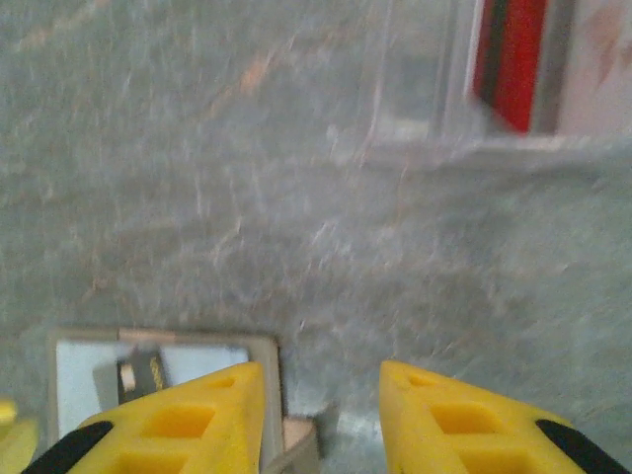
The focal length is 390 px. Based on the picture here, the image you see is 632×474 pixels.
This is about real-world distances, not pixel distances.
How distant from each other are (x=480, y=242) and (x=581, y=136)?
0.052 m

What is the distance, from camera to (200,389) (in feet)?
0.248

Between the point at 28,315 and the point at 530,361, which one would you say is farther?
the point at 28,315

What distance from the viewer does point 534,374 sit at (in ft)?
0.487

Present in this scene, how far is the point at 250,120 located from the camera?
191mm

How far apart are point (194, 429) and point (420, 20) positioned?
0.555ft

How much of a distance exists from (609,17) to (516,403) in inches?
5.59

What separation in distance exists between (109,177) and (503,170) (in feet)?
0.687

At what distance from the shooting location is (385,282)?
16.9 cm

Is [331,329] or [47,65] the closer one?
[331,329]

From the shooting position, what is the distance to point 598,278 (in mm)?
141

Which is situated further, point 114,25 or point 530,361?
point 114,25

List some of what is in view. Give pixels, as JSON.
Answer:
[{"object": "clear stand", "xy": [434, 99]}]

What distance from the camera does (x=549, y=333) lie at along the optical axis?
0.147m

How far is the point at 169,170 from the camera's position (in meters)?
0.209

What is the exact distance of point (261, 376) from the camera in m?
0.089

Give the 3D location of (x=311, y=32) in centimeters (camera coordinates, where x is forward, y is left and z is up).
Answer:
(17.9, 0.4, 9.4)

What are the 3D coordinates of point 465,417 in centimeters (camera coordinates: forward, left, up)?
(7.2, -2.7, -3.4)
